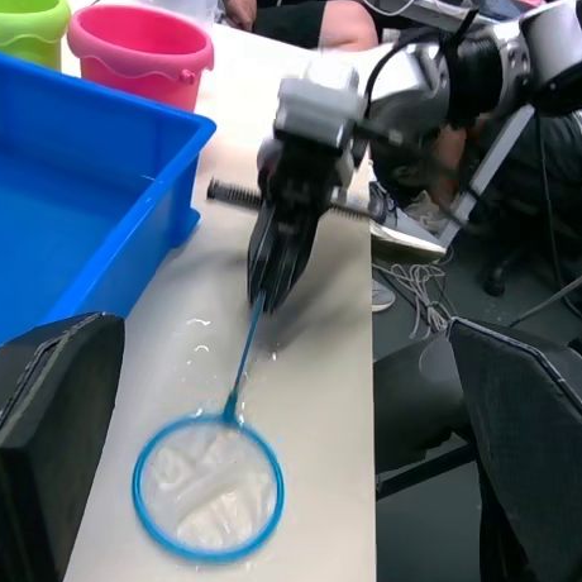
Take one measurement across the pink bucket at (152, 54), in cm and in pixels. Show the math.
Physical size ~ 9.6 cm
Opposite edges: (69, 29), (202, 69)
Apparent size = sqrt((202 - 69)**2 + (69 - 29)**2) = 139 px
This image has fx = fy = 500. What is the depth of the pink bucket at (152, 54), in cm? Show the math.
Distance = focal length * physical size / apparent size = 500 * 9.6 / 139 = 34.5 cm
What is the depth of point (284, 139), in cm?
27.8
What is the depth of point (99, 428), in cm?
8.3
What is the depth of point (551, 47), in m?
0.33
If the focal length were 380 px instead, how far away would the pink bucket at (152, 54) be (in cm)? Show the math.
Distance = focal length * physical size / apparent size = 380 * 9.6 / 139 = 26.2 cm
